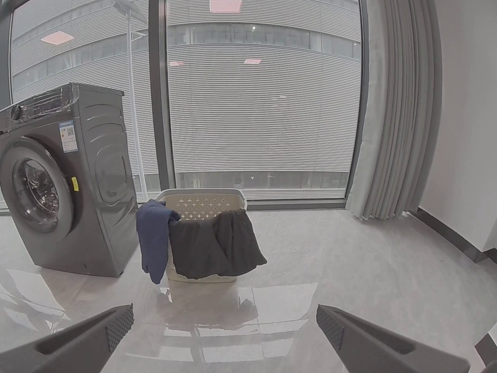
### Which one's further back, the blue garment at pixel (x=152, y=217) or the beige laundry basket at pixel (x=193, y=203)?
The beige laundry basket.

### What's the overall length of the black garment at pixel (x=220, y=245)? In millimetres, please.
313 millimetres.

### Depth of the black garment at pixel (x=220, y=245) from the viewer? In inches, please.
27.1 inches.

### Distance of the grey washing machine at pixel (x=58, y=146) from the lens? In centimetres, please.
57.0 centimetres.

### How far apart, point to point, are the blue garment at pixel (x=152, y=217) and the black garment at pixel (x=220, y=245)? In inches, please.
10.1 inches.

